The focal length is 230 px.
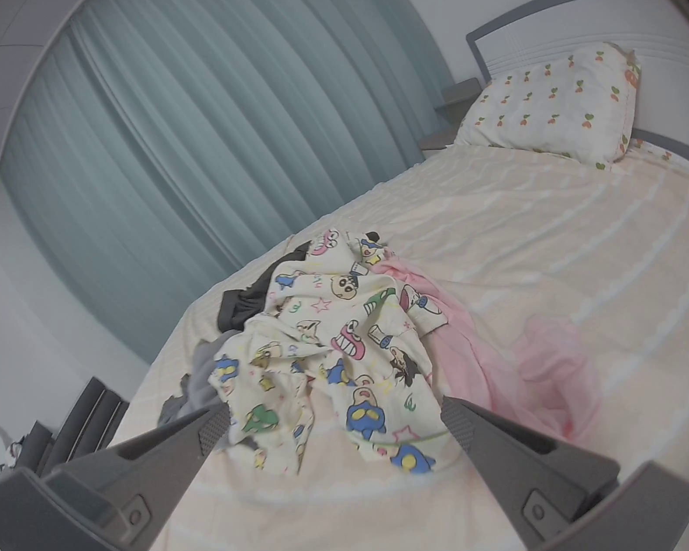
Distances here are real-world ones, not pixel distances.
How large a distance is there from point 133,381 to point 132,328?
55.7 cm

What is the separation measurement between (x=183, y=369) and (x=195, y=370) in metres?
0.35

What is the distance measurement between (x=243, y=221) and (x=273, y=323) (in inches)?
45.46

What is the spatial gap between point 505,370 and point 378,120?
4.314ft

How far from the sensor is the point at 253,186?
1.17 m

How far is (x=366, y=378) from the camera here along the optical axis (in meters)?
0.23

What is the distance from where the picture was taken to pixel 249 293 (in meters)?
0.44

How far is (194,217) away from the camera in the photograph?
3.907 ft

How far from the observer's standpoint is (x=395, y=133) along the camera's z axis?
3.830 feet

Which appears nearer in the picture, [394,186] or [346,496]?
[346,496]

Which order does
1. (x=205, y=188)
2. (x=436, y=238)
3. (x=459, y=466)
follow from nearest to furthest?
1. (x=459, y=466)
2. (x=436, y=238)
3. (x=205, y=188)

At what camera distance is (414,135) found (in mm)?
1210

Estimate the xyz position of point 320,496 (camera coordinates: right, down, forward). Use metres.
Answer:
(-0.021, 0.219, 0.163)

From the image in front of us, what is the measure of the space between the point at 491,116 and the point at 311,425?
0.97 m

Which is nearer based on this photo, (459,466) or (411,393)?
(459,466)

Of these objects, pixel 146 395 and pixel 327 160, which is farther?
pixel 327 160

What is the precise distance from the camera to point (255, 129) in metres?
1.03

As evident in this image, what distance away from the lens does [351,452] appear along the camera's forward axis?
19.4 cm

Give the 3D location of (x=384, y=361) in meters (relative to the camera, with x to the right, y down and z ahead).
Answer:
(0.043, 0.089, 0.225)

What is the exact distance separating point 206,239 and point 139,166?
644mm

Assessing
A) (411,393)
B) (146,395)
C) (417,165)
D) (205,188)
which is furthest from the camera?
(205,188)

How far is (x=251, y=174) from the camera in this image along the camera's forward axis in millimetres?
1144

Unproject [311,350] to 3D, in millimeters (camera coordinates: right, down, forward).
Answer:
(-38, 87, 252)
